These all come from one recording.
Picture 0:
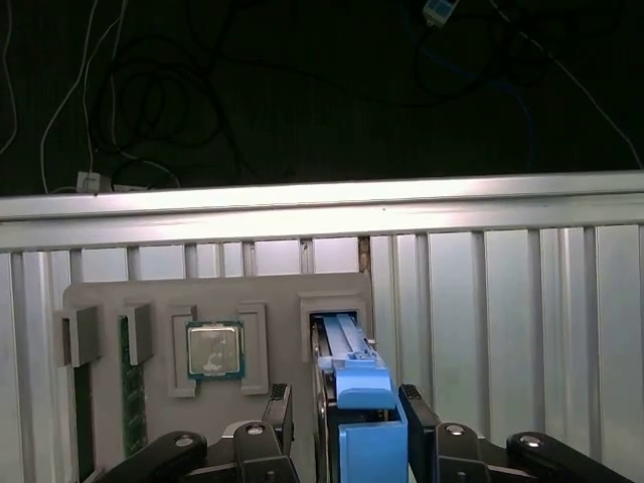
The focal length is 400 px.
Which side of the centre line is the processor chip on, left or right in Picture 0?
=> left
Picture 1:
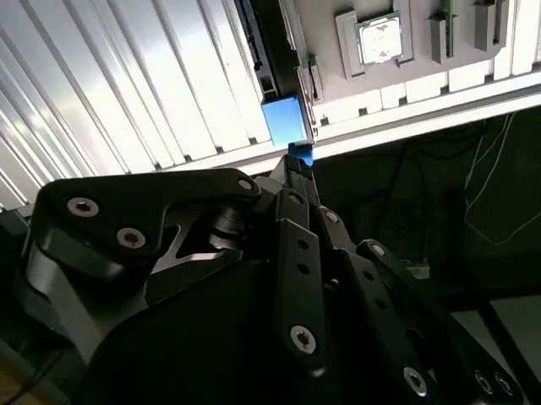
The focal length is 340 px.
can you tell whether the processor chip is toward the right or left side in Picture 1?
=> right
